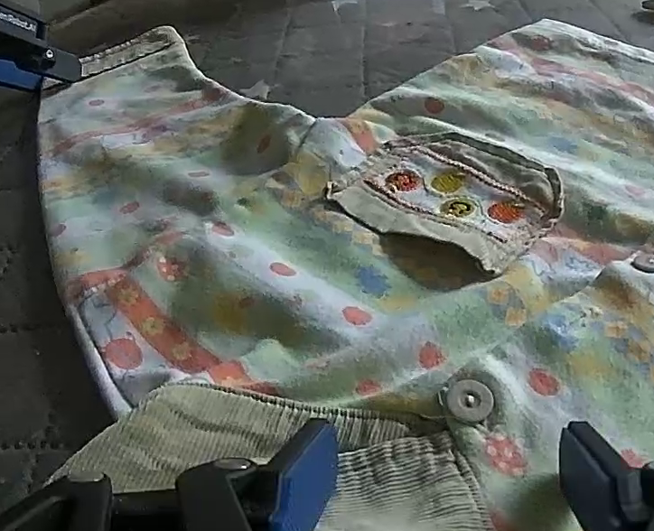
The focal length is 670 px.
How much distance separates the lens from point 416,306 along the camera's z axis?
213mm

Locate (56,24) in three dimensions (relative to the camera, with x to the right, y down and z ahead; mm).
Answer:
(-257, -218, 561)

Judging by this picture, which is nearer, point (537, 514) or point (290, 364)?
point (537, 514)

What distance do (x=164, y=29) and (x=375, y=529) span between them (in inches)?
14.56

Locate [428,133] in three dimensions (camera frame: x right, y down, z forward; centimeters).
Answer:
(4.5, -6.1, 30.1)

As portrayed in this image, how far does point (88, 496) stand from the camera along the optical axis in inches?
3.39

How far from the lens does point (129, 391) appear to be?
0.205 metres

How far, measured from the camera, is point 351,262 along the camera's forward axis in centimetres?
23.7

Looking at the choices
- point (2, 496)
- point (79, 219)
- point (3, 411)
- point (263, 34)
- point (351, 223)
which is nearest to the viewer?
point (2, 496)

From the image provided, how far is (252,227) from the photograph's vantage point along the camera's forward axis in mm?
256

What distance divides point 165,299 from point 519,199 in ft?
0.463

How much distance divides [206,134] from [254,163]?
45mm

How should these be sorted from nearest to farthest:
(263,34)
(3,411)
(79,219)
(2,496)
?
(2,496), (3,411), (79,219), (263,34)

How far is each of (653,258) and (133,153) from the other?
0.783 ft

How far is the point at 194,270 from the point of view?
9.27 inches

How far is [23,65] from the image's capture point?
1.164 ft

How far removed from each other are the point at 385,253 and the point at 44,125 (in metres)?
0.237

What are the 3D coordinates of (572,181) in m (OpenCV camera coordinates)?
(0.099, -0.035, 0.260)

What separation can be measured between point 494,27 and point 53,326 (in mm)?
323

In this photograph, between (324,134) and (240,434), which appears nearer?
(240,434)

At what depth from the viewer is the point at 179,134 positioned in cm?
33.0

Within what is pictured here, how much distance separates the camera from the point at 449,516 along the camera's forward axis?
148mm

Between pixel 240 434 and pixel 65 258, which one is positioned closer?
pixel 240 434
